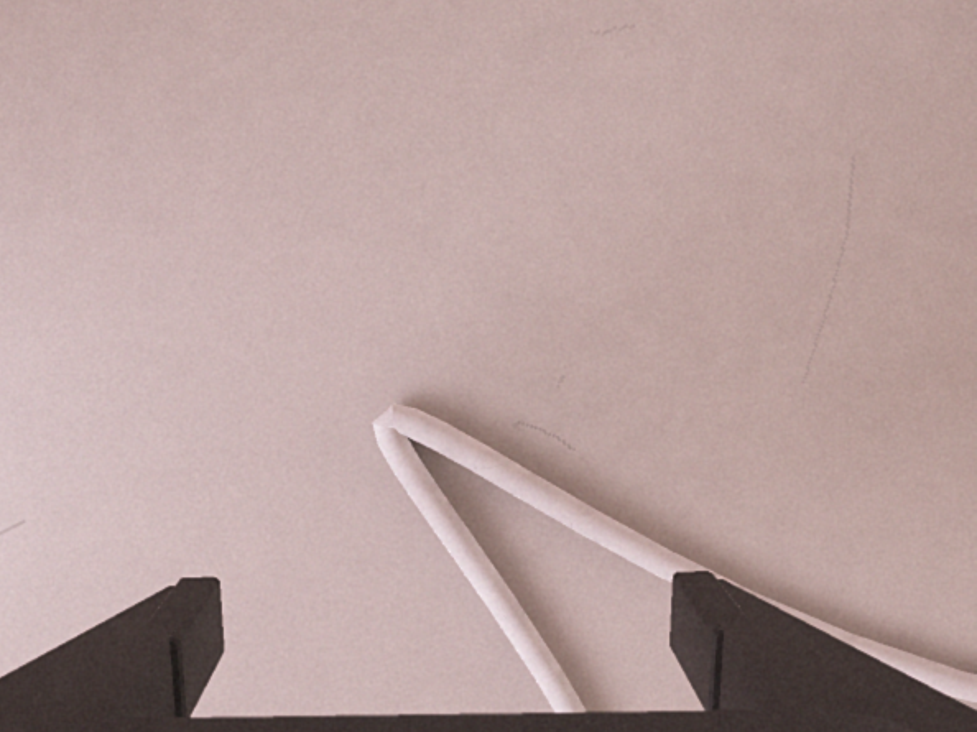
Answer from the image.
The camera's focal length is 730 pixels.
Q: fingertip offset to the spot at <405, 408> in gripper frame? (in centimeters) 0.9 centimeters left / 2.8 centimeters up / 4.0 centimeters forward
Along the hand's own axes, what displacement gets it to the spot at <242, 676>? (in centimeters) 5.0 centimeters left / 4.0 centimeters down / 4.2 centimeters forward
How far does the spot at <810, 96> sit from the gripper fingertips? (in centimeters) 13.5 centimeters
